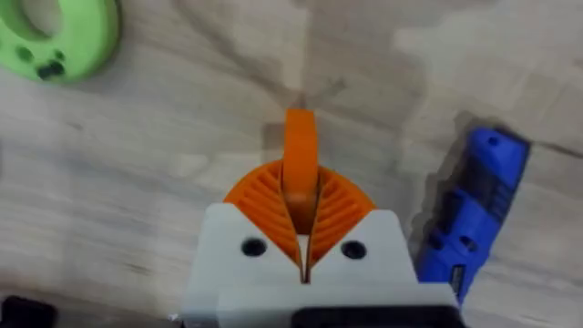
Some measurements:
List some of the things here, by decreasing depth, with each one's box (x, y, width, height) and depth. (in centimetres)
blue plastic tool: [416, 128, 113, 176], 27.4 cm
green plastic ring: [0, 0, 119, 83], 21.3 cm

